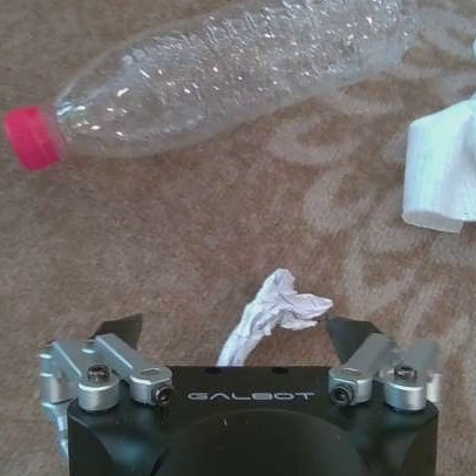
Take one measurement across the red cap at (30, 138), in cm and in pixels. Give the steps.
Actual span: about 3.0 cm
Opposite edges: (20, 108), (41, 168)
Span in pixels = sqrt((41 - 20)^2 + (168 - 108)^2) = 64 px
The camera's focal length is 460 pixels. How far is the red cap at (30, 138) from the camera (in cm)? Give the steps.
Depth = focal length * actual span / span in pixels = 460 * 3.0 / 64 = 21.6 cm
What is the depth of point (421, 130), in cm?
26.1
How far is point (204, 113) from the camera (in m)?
0.24
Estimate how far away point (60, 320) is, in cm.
23.6
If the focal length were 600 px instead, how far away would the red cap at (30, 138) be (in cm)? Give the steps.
Depth = focal length * actual span / span in pixels = 600 * 3.0 / 64 = 28.1 cm
